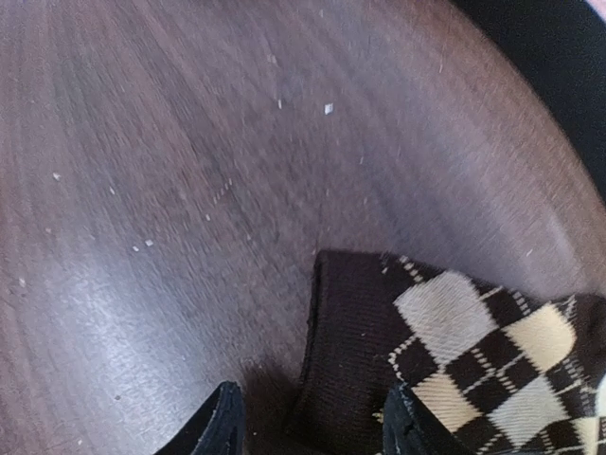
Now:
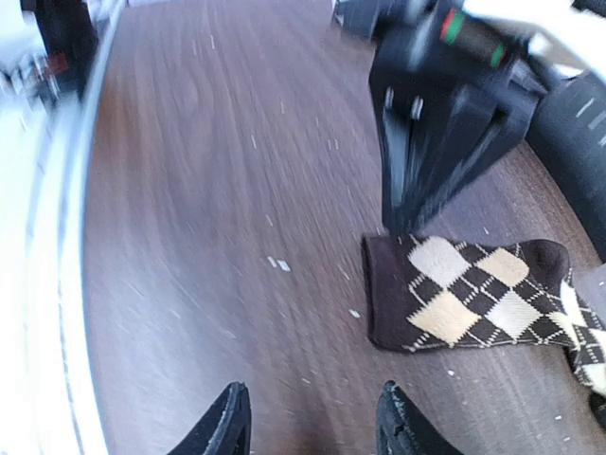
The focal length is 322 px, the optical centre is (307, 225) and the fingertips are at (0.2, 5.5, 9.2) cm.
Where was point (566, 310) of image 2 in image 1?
[597, 412]
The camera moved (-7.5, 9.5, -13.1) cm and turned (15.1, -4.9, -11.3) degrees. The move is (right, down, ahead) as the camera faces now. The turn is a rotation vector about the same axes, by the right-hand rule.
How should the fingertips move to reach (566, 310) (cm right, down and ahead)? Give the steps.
In image 1: (597, 412)
Lens distortion: too large to triangulate
Estimated depth ≈ 19.2 cm
Right of the camera ≈ 20.7 cm
Down from the camera ≈ 6.8 cm
From the fingertips = (right, down, depth) - fingertips = (20.7, 6.8, 19.2) - (0.2, 5.5, 9.2) = (20.5, 1.3, 10.0) cm
Between the fingers? no
